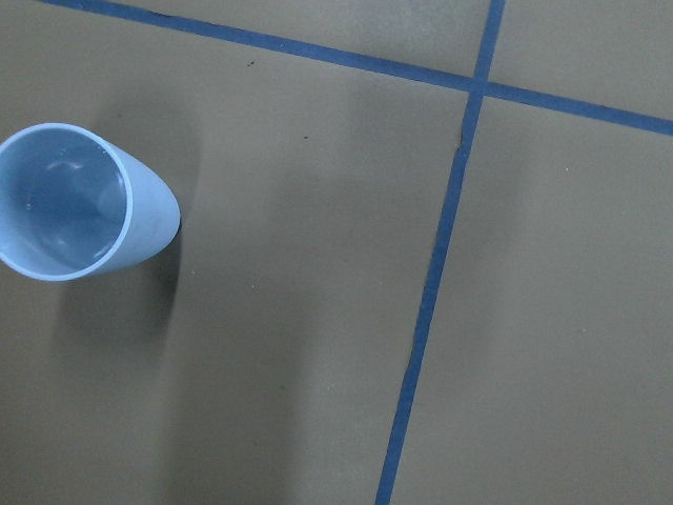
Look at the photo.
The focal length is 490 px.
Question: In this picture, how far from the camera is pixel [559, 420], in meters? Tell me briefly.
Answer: Measured from the camera, pixel [559, 420] is 0.336 m away.

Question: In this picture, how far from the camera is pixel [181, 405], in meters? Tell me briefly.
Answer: Measured from the camera, pixel [181, 405] is 0.342 m away.

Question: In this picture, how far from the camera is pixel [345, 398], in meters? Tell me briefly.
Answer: Measured from the camera, pixel [345, 398] is 0.339 m away.

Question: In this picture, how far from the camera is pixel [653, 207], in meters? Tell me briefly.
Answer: Measured from the camera, pixel [653, 207] is 0.334 m away.

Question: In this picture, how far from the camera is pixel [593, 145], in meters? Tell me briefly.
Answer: Measured from the camera, pixel [593, 145] is 0.335 m away.

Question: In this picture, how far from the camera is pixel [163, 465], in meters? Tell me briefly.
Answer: Measured from the camera, pixel [163, 465] is 0.343 m away.

